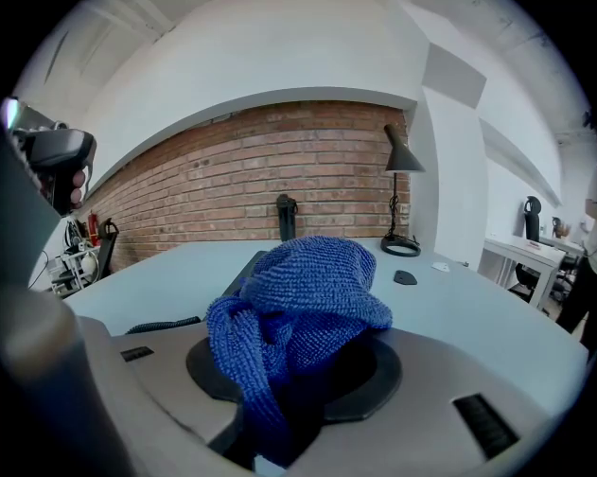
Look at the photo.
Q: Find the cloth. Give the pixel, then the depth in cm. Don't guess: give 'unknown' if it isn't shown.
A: (302, 301), 6 cm
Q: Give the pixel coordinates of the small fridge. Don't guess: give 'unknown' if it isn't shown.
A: unknown
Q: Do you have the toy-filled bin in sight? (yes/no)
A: no
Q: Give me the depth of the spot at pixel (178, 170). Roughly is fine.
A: 67 cm from the camera.
